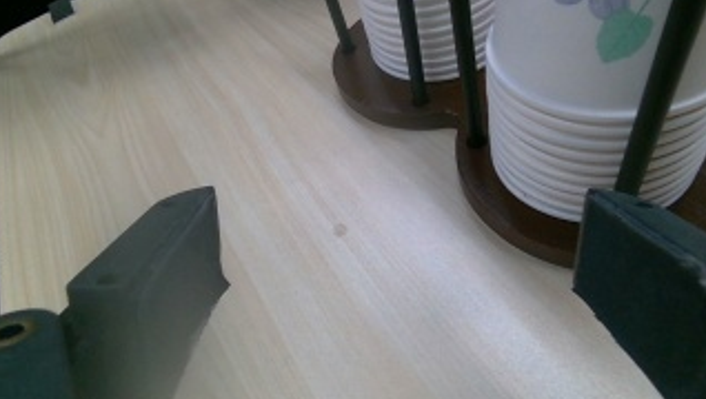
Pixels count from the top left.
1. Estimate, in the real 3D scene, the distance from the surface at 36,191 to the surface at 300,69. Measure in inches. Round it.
7
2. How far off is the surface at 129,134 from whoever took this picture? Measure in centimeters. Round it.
29
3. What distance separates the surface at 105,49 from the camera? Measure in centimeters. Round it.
37
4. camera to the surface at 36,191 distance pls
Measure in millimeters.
279
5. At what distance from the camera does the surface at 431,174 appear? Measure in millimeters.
213
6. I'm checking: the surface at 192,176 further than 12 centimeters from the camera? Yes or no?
yes
